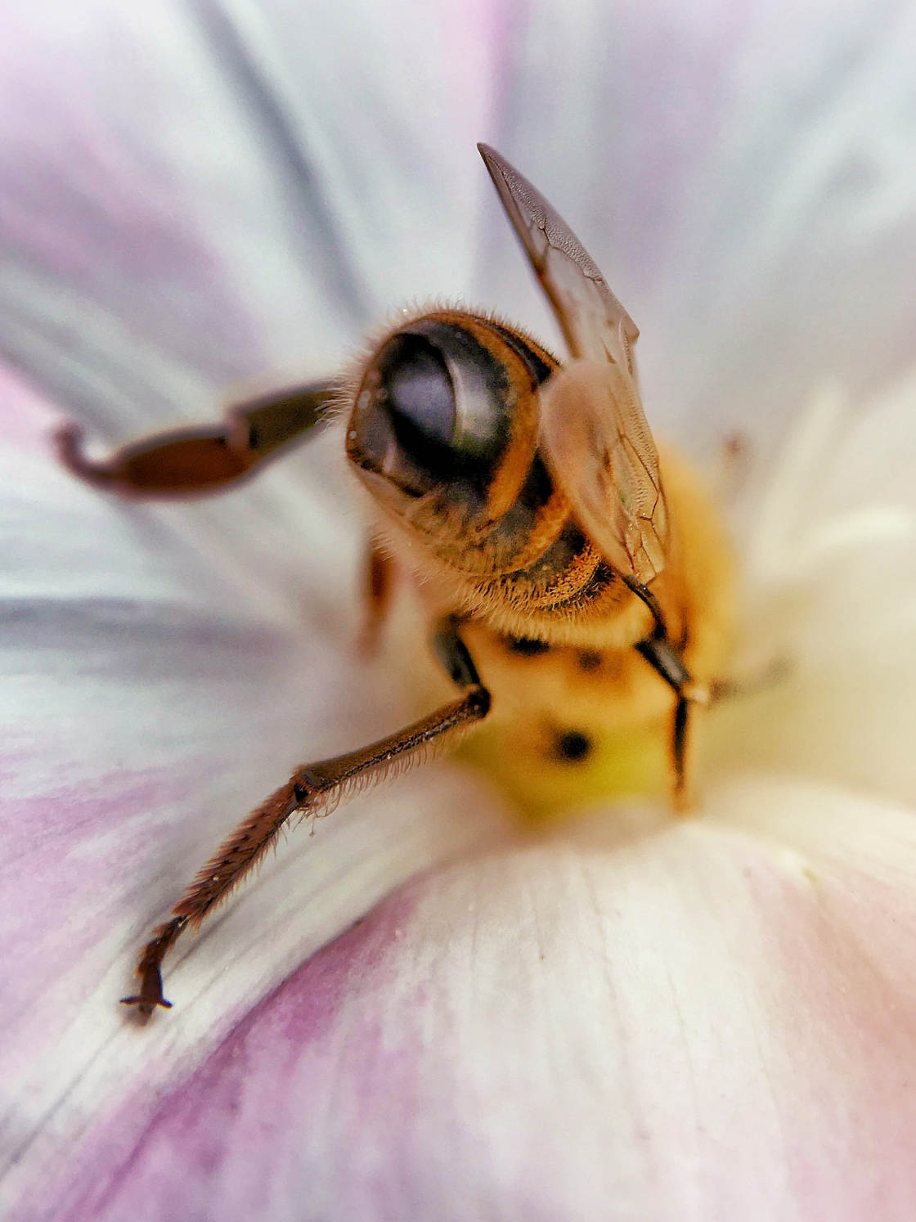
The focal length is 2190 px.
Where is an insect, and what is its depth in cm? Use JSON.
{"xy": [492, 548], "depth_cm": 3.5}
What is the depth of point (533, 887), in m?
0.042
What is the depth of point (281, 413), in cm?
4.4
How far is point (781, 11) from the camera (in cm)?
4.9
